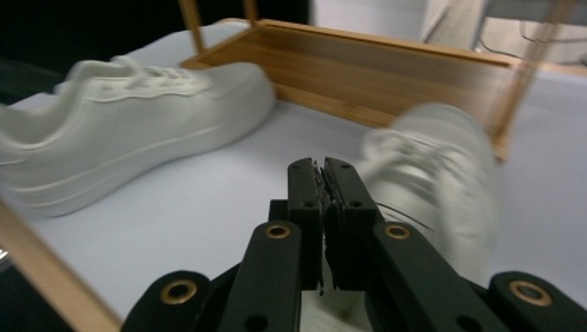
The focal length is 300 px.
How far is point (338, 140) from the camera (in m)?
0.33
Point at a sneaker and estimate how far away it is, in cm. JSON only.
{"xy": [137, 116], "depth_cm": 27.6}
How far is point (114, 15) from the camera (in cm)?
113.4
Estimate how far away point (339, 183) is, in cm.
8.9
